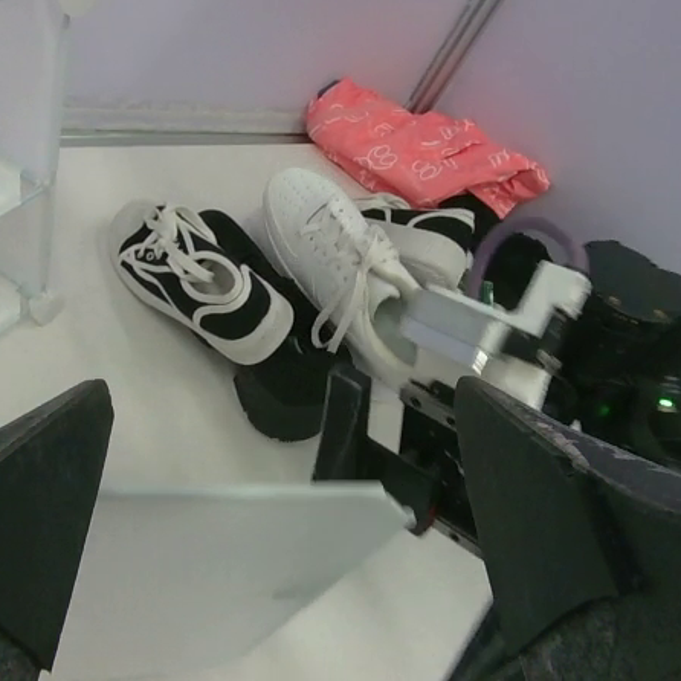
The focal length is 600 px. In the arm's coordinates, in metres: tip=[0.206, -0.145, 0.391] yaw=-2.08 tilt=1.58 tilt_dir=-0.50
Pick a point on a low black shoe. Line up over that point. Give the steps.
Low black shoe: at (278, 393)
Spot straight below the gripper: (88, 661)
Offset right in the image ≈ 0.122 m
Offset up in the image ≈ 0.220 m
Image right, in the arm's axes = (cos(yaw), sin(yaw)) = (cos(-2.08), sin(-2.08)) = (-0.487, -0.873)
Image up, in the arm's axes = (-sin(yaw), cos(yaw)) = (0.873, -0.487)
Move = offset right · image right + offset up · image up = 0.122 · (-0.487, -0.873) + 0.220 · (0.873, -0.487) = (0.133, -0.214) m
Target = tip + move = (0.206, -0.145) + (0.133, -0.214) = (0.339, -0.359) m
Distance to move = √(0.133² + (-0.214)²) = 0.252 m
Lined up before the move (within 0.02 m)? 0.252 ≥ 0.02, so no
